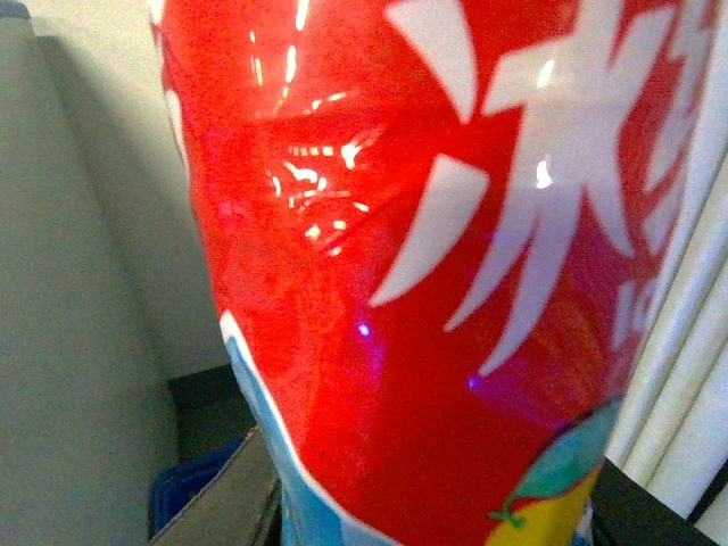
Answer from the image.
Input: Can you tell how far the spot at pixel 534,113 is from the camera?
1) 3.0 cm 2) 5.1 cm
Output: 2) 5.1 cm
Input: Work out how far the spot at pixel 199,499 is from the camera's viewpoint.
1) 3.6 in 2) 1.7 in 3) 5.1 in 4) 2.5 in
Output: 4) 2.5 in
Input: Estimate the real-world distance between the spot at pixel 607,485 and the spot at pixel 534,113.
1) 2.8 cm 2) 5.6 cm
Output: 2) 5.6 cm
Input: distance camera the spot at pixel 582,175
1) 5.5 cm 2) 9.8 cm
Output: 1) 5.5 cm
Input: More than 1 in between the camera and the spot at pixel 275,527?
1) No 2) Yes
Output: 2) Yes
